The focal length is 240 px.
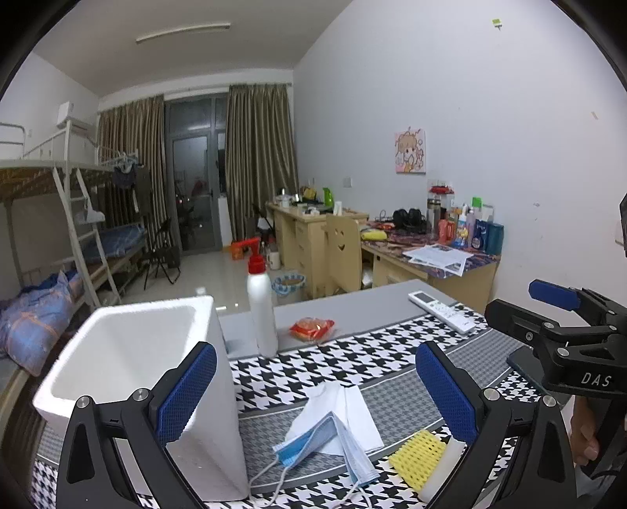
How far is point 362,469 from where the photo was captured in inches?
7.20

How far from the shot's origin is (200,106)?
290.1 centimetres

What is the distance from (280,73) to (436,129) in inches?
134.22

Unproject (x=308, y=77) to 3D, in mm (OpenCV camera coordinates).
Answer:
(-95, -2756, 2588)

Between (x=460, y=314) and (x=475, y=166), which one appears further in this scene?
(x=475, y=166)

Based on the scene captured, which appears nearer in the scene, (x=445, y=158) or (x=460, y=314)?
(x=460, y=314)

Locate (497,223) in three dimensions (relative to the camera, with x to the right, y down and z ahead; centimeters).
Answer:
(90.4, -24.3, 93.0)

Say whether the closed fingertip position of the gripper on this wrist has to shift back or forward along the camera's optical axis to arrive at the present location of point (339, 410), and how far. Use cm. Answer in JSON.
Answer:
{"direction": "forward", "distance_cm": 14.9}

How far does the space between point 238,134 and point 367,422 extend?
3.931 m

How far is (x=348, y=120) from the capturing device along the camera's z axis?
78.47 inches

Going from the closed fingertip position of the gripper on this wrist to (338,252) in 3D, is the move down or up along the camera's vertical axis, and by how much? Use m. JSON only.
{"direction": "up", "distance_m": 0.148}

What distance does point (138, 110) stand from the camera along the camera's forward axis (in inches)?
92.76

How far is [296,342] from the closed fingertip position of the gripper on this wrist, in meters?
0.320

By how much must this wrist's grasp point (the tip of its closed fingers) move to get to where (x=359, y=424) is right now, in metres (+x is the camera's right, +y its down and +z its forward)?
(0.057, 0.159, 0.130)

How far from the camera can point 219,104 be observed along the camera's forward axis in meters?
3.000

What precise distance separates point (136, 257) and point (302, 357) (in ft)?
11.231

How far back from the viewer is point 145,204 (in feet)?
9.153

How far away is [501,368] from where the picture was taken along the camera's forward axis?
0.309 metres

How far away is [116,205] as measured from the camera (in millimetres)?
2719

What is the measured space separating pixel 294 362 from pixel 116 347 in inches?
10.96

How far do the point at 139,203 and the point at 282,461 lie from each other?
11.825 feet

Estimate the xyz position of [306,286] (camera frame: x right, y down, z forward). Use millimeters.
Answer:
(-82, 129, 2195)

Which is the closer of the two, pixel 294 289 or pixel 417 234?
pixel 417 234

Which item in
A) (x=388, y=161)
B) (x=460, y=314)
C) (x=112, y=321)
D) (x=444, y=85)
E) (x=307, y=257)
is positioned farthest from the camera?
(x=307, y=257)

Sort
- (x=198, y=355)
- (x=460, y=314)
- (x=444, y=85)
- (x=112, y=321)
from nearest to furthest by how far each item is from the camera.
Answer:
(x=198, y=355)
(x=112, y=321)
(x=460, y=314)
(x=444, y=85)

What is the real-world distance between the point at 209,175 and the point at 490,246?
12.469 feet

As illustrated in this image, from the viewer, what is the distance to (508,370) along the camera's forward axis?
0.299m
